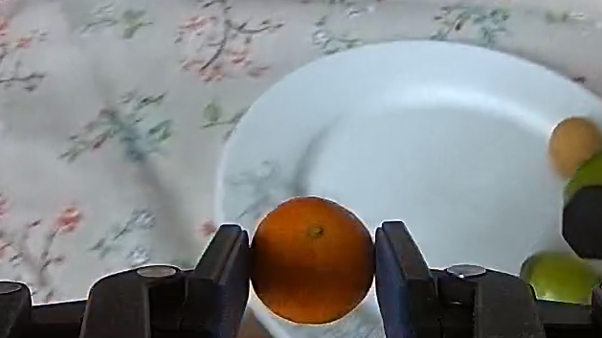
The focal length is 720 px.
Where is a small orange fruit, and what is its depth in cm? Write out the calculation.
Pixel: (313, 252)
Edges: (312, 197), (312, 323)
Size in pixels = 323 - 197 = 126 px
Physical size ≈ 2.8 cm
Depth = focal length × physical size / size in pixels = 720 × 2.8 / 126 = 16.0 cm
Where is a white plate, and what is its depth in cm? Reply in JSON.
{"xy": [430, 135], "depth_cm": 32.8}
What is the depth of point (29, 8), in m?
0.36
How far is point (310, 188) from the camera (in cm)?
29.4
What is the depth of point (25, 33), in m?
0.35
